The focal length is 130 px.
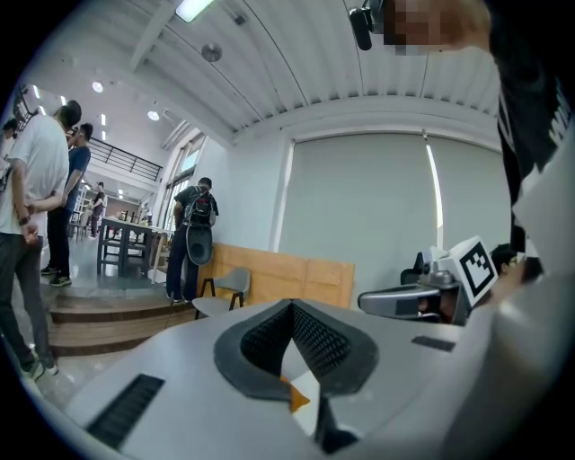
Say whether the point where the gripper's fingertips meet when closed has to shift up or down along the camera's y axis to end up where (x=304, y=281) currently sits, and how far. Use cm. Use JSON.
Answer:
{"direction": "down", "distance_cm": 41.5}

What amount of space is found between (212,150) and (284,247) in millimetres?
2666

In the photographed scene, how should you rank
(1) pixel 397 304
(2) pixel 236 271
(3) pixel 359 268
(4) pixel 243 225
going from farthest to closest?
(4) pixel 243 225
(2) pixel 236 271
(3) pixel 359 268
(1) pixel 397 304

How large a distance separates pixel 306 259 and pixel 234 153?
2097 mm

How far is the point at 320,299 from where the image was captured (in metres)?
1.085

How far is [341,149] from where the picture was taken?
4.839 ft

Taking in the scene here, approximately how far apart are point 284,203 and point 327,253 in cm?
78.7

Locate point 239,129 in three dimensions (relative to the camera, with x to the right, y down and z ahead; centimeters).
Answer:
(-86.7, -174.6, 196.0)

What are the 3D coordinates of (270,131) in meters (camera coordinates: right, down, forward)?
(-0.280, -1.492, 1.776)

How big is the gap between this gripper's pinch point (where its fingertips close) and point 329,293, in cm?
112.7

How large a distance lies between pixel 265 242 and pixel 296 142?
149.1cm

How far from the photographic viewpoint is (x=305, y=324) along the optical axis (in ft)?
0.270

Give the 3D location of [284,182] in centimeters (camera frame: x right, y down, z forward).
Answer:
(-6.3, -59.4, 164.5)

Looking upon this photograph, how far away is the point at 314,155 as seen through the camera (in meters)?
1.610

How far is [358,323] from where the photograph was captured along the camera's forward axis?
0.209 ft

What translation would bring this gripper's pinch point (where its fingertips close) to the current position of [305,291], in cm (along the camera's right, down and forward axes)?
(14.1, 50.1, 104.2)

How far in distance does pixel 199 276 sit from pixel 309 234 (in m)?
1.717

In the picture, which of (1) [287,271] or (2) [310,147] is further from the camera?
(2) [310,147]

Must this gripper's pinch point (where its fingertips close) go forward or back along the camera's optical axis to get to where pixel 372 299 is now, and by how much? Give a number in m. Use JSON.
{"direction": "forward", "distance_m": 0.043}

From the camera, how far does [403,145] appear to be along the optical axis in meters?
1.161

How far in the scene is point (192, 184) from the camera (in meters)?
2.525

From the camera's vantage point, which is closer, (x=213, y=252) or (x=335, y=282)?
(x=335, y=282)

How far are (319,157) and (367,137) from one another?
26.30 inches

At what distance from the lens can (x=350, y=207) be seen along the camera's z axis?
1.330 m

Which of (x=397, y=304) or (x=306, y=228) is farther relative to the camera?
(x=306, y=228)

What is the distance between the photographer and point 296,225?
1.545 m

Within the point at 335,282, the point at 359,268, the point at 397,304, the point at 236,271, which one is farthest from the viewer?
the point at 236,271
